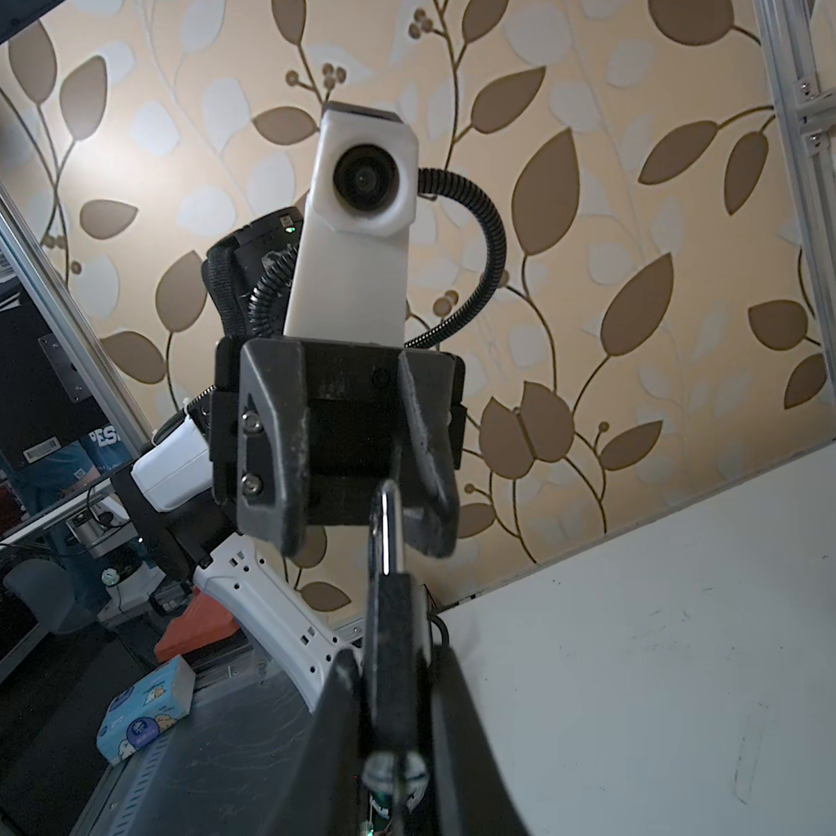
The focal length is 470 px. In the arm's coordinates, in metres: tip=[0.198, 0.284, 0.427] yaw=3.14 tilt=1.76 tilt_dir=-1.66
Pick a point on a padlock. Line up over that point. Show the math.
Padlock: pixel (391, 608)
Where the gripper would land: (392, 674)
Gap right in the image ≈ 0.006 m
Gap up in the image ≈ 0.001 m
Image right, in the arm's axes = (cos(yaw), sin(yaw)) = (cos(3.14), sin(3.14)) = (-1.000, 0.002)
Image up, in the arm's axes = (-sin(yaw), cos(yaw)) = (-0.002, -1.000)
Move = gap right × image right + gap up × image up = 0.006 × (-1.000, 0.002) + 0.001 × (-0.002, -1.000) = (-0.006, -0.001) m
New position = tip + move = (0.198, 0.284) + (-0.006, -0.001) = (0.192, 0.283) m
Length of the move = √((-0.006)² + (-0.001)²) = 0.006 m
Lined up already (within 0.02 m)? 0.006 < 0.02, so yes
